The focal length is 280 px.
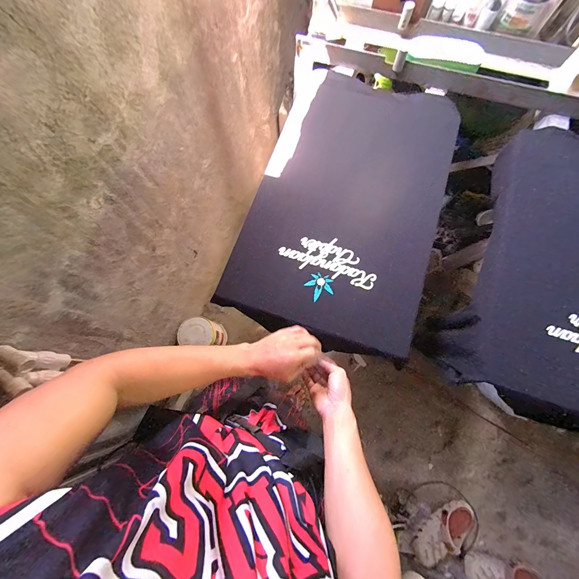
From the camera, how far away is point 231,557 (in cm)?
24.3

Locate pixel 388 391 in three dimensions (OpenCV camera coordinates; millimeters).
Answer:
(482, 501, 1358)

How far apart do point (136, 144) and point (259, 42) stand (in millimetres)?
963

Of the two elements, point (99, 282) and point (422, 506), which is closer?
point (99, 282)

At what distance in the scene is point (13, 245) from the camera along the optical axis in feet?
1.724

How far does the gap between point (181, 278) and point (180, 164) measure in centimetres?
46.0

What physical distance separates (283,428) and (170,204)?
2.680ft

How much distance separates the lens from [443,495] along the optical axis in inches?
47.90

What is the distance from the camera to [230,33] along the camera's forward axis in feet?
3.417

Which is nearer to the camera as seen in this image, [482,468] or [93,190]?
[93,190]

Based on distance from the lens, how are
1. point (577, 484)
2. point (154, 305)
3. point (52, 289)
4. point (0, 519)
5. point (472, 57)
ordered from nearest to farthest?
1. point (0, 519)
2. point (52, 289)
3. point (472, 57)
4. point (154, 305)
5. point (577, 484)

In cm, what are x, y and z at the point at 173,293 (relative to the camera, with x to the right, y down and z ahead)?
(-48.6, 1.5, 116.8)

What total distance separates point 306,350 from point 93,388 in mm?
306

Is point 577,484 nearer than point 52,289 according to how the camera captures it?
No

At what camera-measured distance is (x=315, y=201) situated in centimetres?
65.8

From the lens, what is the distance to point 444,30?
76.4 centimetres

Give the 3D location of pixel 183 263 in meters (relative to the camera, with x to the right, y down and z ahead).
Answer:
(-0.448, -0.108, 1.169)

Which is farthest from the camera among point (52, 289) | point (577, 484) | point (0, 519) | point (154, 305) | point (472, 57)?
point (577, 484)

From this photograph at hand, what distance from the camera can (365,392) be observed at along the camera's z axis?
138.9cm

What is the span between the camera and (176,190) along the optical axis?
3.196 ft

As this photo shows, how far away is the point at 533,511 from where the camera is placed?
1197 mm

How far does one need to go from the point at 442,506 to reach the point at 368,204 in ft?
4.445

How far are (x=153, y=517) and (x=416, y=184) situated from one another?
744 millimetres
